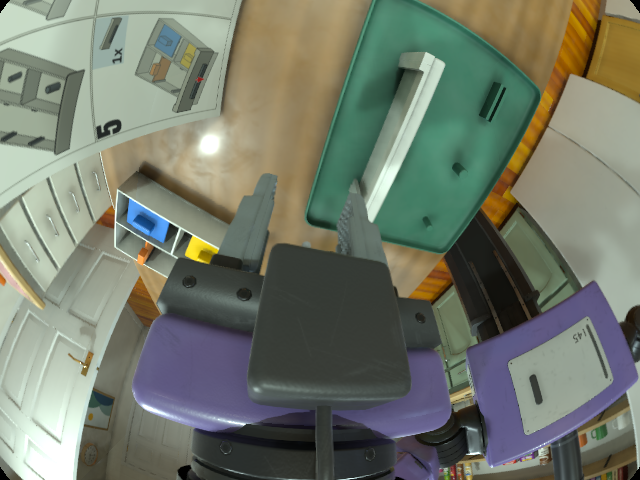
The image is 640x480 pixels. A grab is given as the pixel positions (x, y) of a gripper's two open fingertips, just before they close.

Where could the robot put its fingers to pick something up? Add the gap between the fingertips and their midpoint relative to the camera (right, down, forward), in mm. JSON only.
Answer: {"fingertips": [[479, 126], [498, 73]], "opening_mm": 74, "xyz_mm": [198, -163, 192]}

